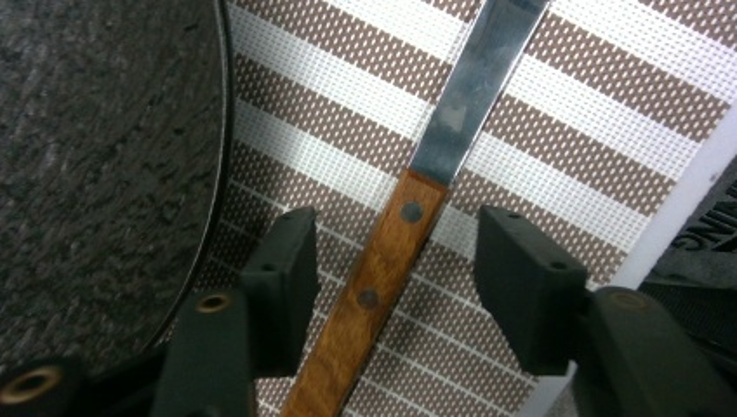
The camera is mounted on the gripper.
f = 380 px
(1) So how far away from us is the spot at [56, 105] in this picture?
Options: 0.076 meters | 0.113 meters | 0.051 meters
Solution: 0.113 meters
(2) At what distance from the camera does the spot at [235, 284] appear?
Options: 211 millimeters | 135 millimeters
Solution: 135 millimeters
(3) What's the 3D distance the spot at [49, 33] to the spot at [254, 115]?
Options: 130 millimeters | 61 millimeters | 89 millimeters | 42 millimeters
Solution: 61 millimeters
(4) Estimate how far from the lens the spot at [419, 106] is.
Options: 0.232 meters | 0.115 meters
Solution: 0.115 meters
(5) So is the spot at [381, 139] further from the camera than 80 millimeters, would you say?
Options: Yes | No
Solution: Yes
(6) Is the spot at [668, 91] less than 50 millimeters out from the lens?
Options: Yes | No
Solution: No
